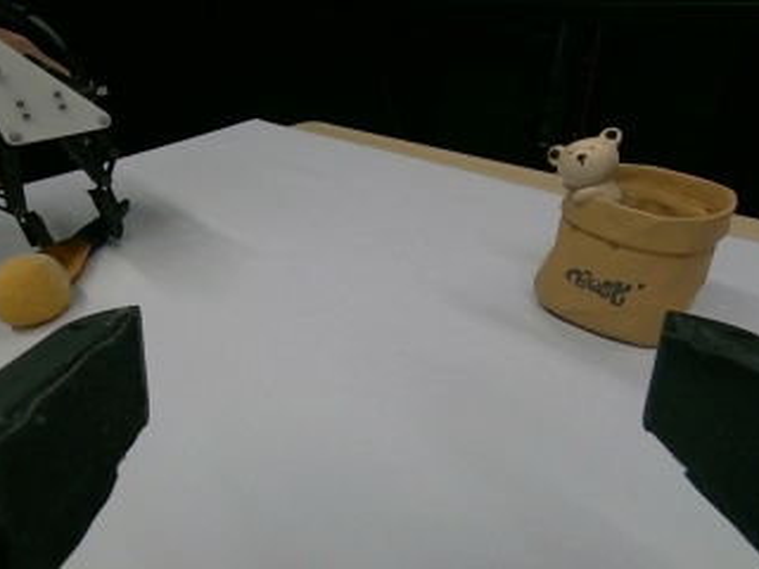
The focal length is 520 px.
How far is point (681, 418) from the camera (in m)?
0.081
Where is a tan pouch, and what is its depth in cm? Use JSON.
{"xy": [624, 266], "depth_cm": 25.5}
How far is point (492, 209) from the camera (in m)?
0.431
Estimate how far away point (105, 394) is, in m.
0.074
